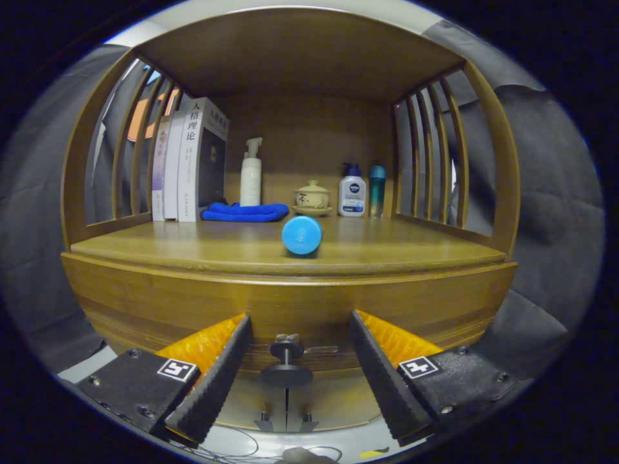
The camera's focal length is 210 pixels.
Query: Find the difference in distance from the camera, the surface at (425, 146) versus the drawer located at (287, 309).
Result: 19.3 cm.
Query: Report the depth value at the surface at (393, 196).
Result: 48.4 cm.
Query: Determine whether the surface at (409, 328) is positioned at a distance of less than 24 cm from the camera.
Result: Yes.
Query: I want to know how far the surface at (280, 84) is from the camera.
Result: 36.5 cm.
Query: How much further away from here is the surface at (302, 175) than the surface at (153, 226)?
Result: 20.8 cm.
